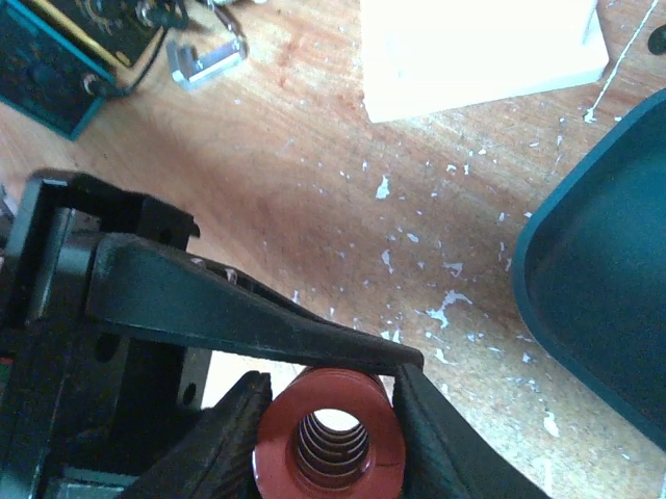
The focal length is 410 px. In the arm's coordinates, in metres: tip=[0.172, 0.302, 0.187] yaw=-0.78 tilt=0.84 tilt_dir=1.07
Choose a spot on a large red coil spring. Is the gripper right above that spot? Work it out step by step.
Large red coil spring: at (328, 447)
Going straight down, the gripper lands at: (333, 386)
Error right in the image ≈ -0.001 m
Error up in the image ≈ -0.014 m
Image right, in the arm's axes = (cos(yaw), sin(yaw)) = (cos(-0.78), sin(-0.78)) = (0.711, -0.703)
Image up, in the arm's axes = (-sin(yaw), cos(yaw)) = (0.703, 0.711)
Move = error right * image right + error up * image up = -0.001 * (0.711, -0.703) + (-0.014) * (0.703, 0.711) = (-0.011, -0.009) m
New position = tip + move = (0.172, 0.302) + (-0.011, -0.009) = (0.161, 0.293) m
Length of the move = sqrt((-0.011)^2 + (-0.009)^2) = 0.014 m
Lined up (within 0.02 m)? 0.014 < 0.02, so yes
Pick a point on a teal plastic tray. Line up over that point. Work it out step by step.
Teal plastic tray: at (609, 301)
Going straight down, the gripper lands at: (333, 386)
Error right in the image ≈ 0.111 m
Error up in the image ≈ 0.045 m
Image right, in the arm's axes = (cos(yaw), sin(yaw)) = (cos(-0.78), sin(-0.78)) = (0.711, -0.703)
Image up, in the arm's axes = (-sin(yaw), cos(yaw)) = (0.703, 0.711)
Move = error right * image right + error up * image up = 0.111 * (0.711, -0.703) + 0.045 * (0.703, 0.711) = (0.111, -0.046) m
New position = tip + move = (0.172, 0.302) + (0.111, -0.046) = (0.283, 0.256) m
Length of the move = sqrt(0.111^2 + (-0.046)^2) = 0.120 m
Lined up to begin with (within 0.02 m)? 0.120 >= 0.02, so no
